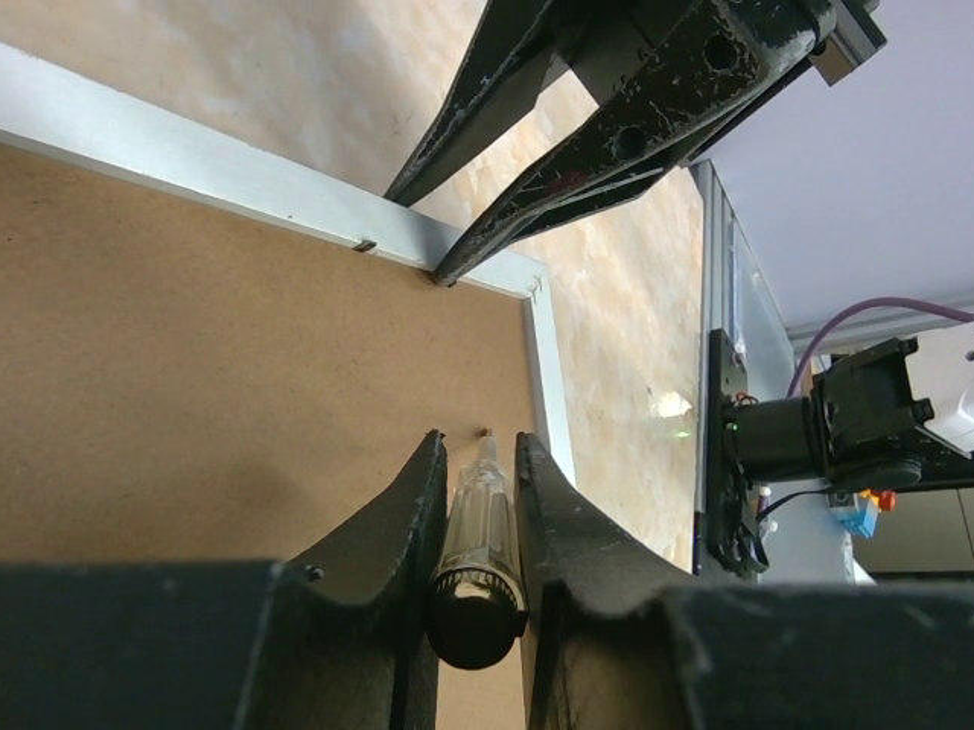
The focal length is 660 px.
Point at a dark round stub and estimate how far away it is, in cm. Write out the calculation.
Position in the image: (474, 619)
Opposite edges: (472, 569), (472, 668)
Size in pixels = 668 - 569 = 99 px
Actual size ≈ 1.3 cm
Depth = focal length * actual size / size in pixels = 660 * 1.3 / 99 = 8.7 cm
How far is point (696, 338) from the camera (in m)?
0.526
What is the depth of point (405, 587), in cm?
8.6
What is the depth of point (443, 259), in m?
0.210
